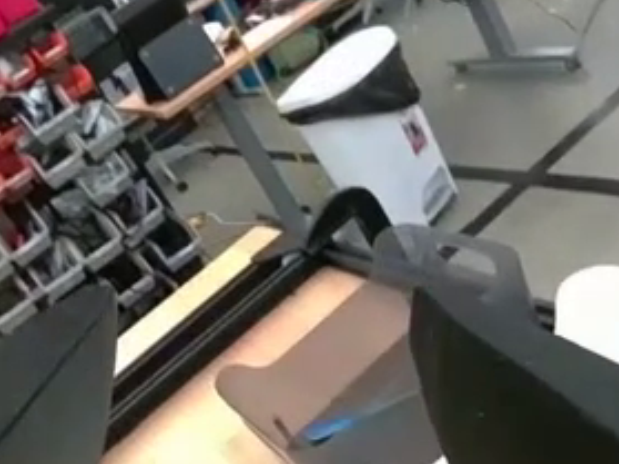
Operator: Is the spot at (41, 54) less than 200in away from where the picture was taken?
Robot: yes
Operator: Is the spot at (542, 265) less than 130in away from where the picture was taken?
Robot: yes
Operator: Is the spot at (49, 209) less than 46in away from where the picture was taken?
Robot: no
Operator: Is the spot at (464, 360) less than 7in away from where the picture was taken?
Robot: yes
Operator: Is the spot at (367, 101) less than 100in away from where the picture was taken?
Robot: yes
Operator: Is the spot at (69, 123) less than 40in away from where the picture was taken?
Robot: no
